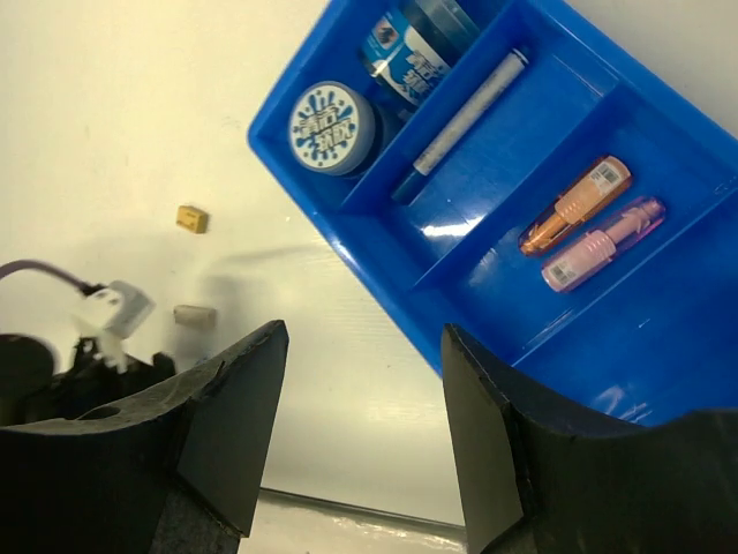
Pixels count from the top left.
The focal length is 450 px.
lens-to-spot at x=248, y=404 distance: 10.9 cm.
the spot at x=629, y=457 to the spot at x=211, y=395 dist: 7.1 cm.
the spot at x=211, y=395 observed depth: 8.6 cm.
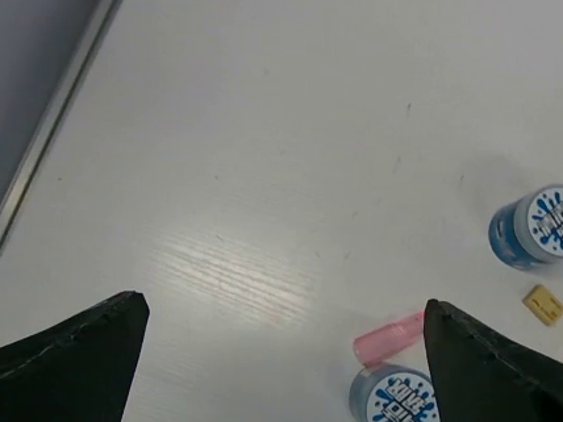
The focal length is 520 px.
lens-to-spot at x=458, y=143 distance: 50.1 cm.
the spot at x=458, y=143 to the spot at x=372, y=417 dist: 27.3 cm.
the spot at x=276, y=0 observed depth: 52.7 cm.
